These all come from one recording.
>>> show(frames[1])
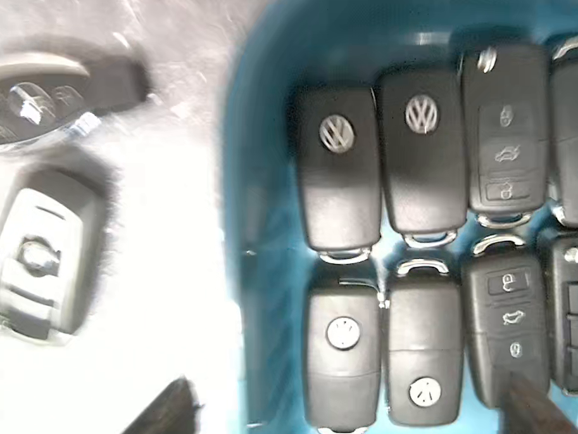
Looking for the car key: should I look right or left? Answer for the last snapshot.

right

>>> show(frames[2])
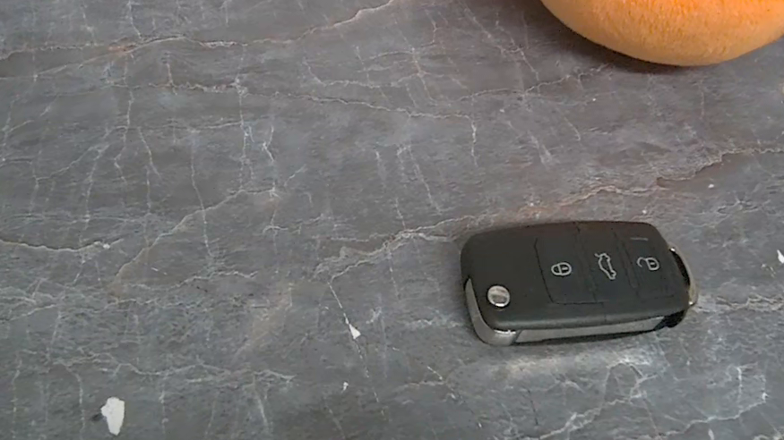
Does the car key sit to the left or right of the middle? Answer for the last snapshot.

right

